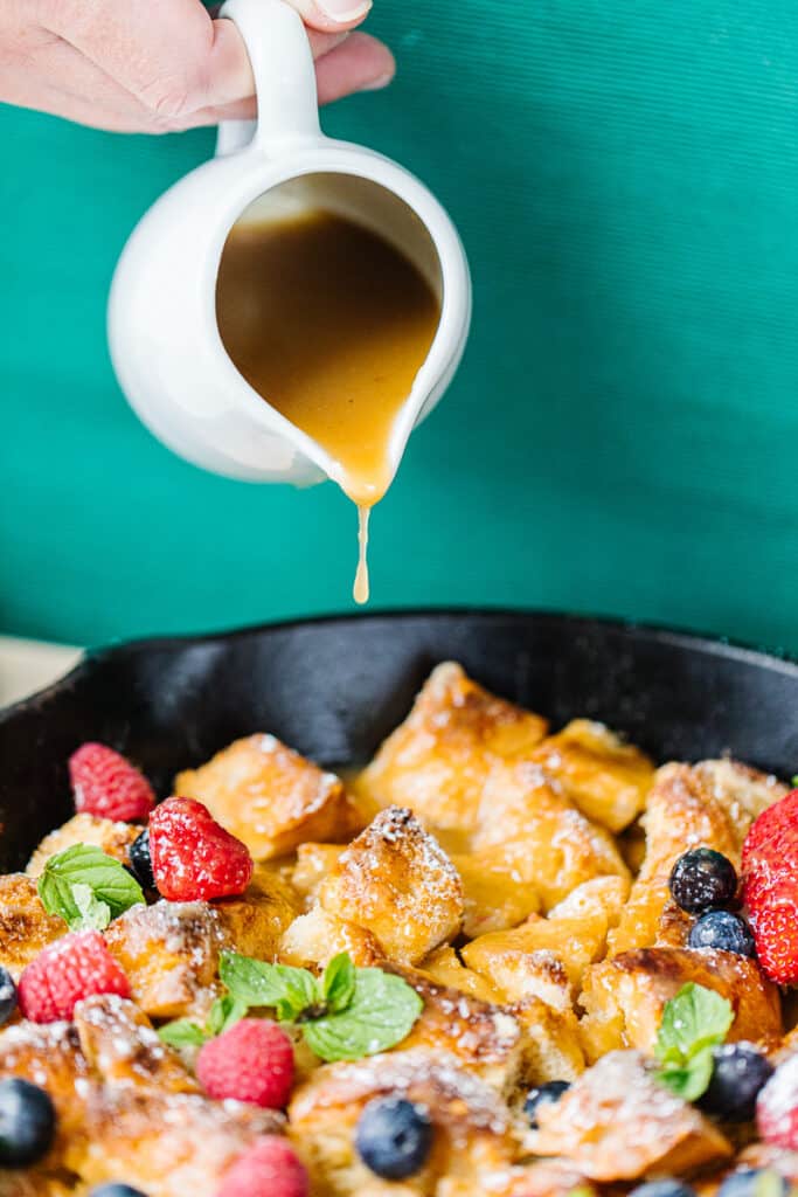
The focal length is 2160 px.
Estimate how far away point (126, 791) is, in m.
0.528
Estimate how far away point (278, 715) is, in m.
0.575
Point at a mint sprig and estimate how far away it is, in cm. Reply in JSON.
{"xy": [312, 1004], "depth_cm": 43.3}
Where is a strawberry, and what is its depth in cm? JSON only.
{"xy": [195, 853], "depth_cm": 46.5}
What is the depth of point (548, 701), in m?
0.576
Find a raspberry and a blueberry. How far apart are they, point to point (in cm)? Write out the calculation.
Raspberry: pixel (68, 977), depth ≈ 43.5 cm
Blueberry: pixel (394, 1137), depth ≈ 40.0 cm
Offset in the image plane ≈ 7.0 cm
Depth offset = 43.5 - 40.0 = 3.5 cm
Total distance = √(offset in the image plane² + depth offset²) = √(7.0² + 3.5²) = 7.8 cm
